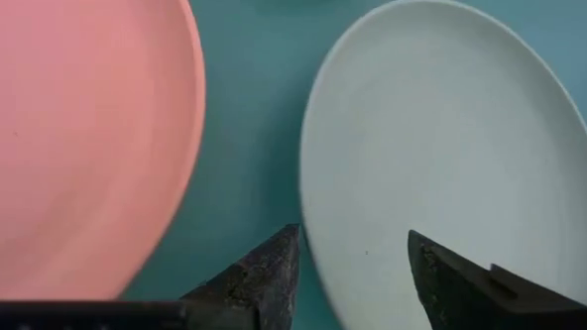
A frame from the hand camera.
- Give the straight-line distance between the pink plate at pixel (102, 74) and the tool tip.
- It measures 10 centimetres.
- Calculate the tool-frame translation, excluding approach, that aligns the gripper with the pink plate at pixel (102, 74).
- It's 9 centimetres to the left and 5 centimetres up.
